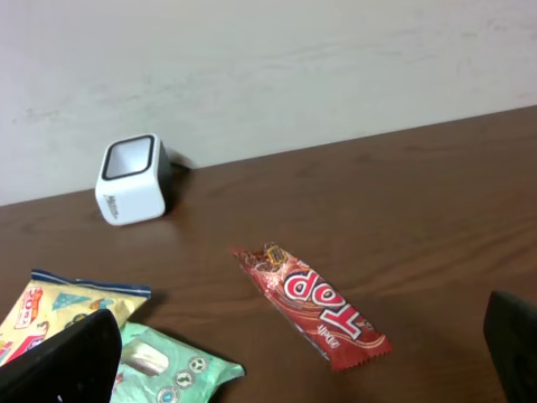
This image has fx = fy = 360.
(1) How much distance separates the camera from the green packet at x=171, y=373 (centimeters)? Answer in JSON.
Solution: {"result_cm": 25}
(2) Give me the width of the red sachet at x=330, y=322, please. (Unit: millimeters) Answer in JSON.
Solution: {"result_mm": 43}
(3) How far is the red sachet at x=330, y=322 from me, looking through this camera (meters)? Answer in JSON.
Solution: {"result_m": 0.28}
